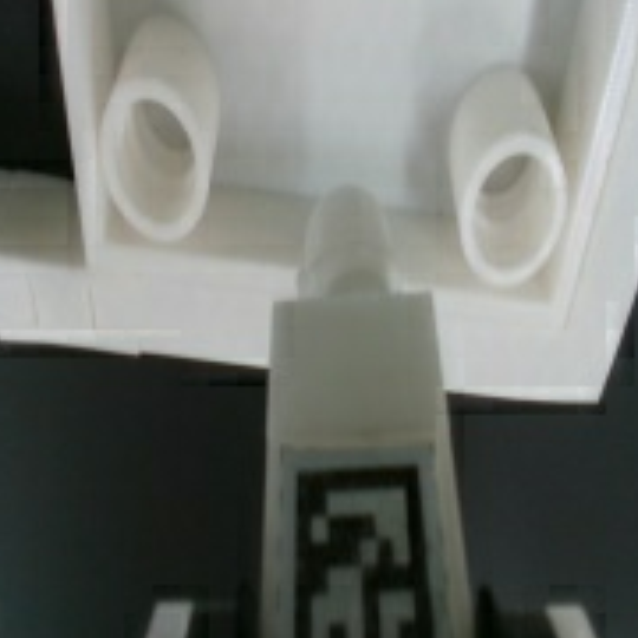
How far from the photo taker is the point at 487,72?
188 mm

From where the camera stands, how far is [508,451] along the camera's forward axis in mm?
262

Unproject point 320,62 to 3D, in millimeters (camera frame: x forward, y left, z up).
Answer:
(189, -1, 49)

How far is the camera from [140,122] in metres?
0.191

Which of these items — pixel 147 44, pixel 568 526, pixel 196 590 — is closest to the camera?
pixel 147 44

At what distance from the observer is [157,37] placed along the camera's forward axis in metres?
0.179

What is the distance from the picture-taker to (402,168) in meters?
0.203

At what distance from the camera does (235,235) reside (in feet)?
0.639

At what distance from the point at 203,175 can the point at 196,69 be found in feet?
0.066

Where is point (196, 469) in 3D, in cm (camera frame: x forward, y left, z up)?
(26.9, 5.9, -4.1)

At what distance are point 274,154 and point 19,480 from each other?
0.548 feet

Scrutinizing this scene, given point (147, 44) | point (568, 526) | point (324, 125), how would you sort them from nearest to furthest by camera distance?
1. point (147, 44)
2. point (324, 125)
3. point (568, 526)

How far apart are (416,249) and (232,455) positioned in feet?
0.368

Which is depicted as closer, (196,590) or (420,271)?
(420,271)

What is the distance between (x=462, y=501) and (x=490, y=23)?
0.141 m

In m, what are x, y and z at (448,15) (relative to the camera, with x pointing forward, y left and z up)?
(0.183, -0.042, 0.056)

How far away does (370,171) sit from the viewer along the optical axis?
0.204 meters

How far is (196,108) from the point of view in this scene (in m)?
0.173

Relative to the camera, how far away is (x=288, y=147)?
0.658ft

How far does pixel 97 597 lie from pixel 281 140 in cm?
19.6

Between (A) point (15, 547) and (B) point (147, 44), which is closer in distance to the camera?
(B) point (147, 44)

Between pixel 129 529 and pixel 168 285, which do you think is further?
pixel 129 529

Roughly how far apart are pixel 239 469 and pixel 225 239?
0.094 metres
